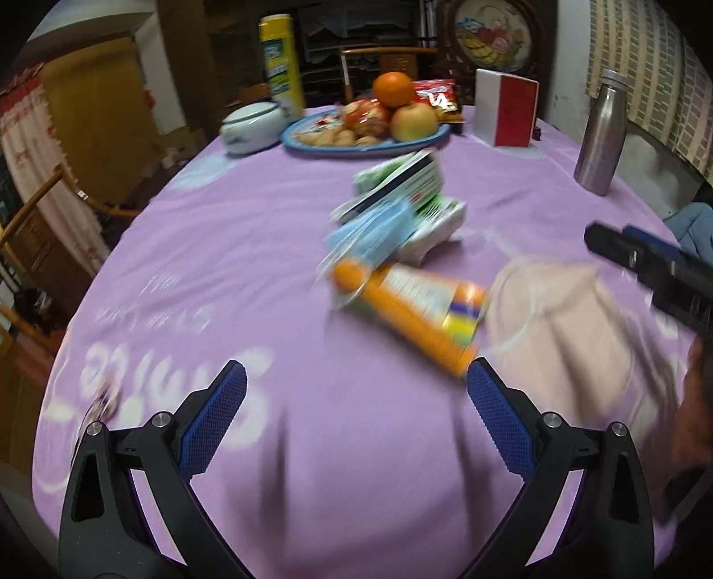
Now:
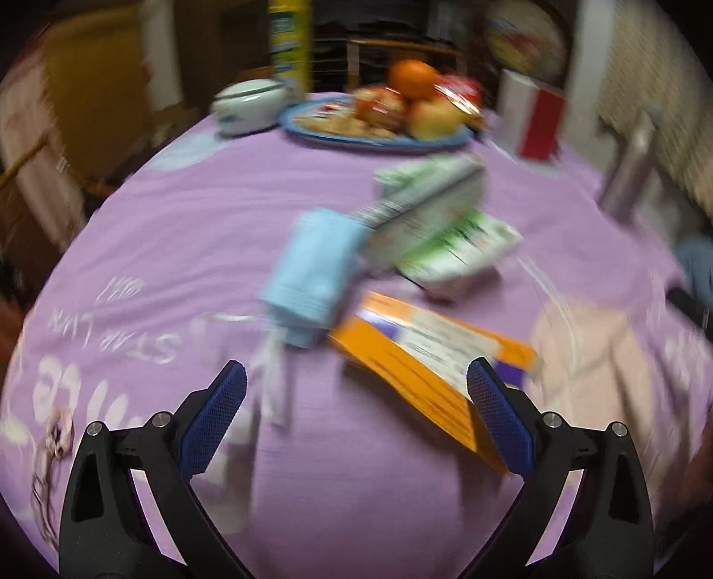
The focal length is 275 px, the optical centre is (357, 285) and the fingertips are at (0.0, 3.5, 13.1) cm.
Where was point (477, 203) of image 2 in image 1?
[439, 188]
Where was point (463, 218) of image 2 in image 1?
[424, 200]
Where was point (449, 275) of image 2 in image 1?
[410, 243]
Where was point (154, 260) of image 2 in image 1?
[187, 259]
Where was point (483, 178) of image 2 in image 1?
[439, 167]
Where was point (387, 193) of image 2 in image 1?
[362, 189]
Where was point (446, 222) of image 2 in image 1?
[410, 206]
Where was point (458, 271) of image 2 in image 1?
[416, 240]
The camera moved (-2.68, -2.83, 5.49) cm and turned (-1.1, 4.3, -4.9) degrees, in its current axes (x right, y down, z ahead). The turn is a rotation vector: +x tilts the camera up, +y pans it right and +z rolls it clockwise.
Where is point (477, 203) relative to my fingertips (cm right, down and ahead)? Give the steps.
Match in image 1: (439, 188)
Lens distortion: too large to triangulate
Estimated depth: about 17.8 cm
Right of the camera: about 8.7 cm
Down from the camera: about -5.9 cm
Offset = (right, down, depth) - fingertips = (8.7, -5.9, 17.8) - (0.0, 3.5, 13.1) = (8.7, -9.4, 4.7) cm
If I closed now, would that point be between the fingertips? no
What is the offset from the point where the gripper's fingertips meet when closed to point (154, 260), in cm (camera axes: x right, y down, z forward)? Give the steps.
Match in image 1: (187, 259)
Lens distortion: too large to triangulate
Estimated depth: about 19.6 cm
Right of the camera: about -18.0 cm
Down from the camera: about -2.2 cm
Offset = (right, down, depth) - fingertips = (-18.0, -2.2, 19.6) - (0.0, 3.5, 13.1) = (-18.0, -5.7, 6.5) cm
If I closed now, would that point be between the fingertips? no
